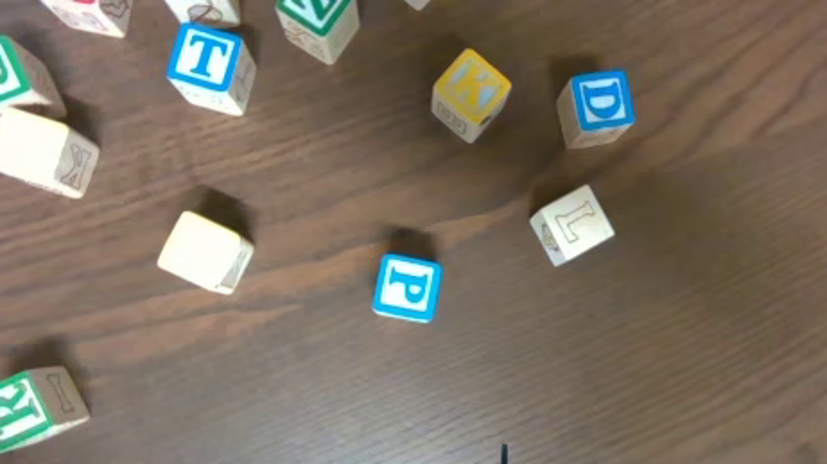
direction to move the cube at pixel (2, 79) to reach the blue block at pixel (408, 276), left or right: right
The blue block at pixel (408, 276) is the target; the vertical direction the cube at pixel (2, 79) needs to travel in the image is down.
